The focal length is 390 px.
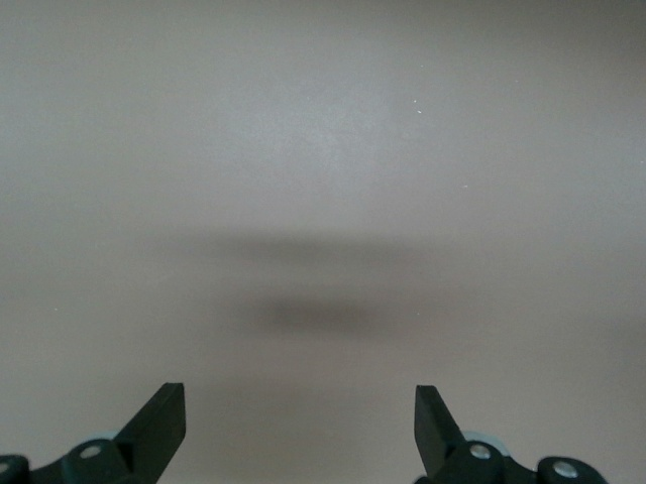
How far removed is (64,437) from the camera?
0.507 meters

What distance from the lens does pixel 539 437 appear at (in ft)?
1.635

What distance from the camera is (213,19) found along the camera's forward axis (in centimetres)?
42.1

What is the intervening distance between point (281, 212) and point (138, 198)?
164 mm

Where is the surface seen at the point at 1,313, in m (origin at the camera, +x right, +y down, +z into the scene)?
(-0.320, 0.065, 0.385)

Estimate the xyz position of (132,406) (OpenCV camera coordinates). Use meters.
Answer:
(-0.253, 0.209, 0.510)

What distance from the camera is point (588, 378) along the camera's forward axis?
1.596 feet

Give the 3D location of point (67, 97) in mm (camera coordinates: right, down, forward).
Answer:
(-287, -167, 432)

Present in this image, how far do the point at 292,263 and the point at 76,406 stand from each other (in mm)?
329

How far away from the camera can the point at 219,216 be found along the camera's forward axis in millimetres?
452

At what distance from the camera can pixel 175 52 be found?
0.425 meters

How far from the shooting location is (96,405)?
48.8cm

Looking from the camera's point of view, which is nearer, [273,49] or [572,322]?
[273,49]

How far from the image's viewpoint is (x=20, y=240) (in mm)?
455

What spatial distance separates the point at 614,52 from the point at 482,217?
227mm

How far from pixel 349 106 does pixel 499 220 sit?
217mm

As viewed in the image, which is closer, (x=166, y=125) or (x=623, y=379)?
(x=166, y=125)

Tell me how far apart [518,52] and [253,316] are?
1.391 feet

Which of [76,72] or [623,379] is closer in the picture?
[76,72]

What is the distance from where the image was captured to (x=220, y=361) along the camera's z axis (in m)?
0.480

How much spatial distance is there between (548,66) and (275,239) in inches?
14.30
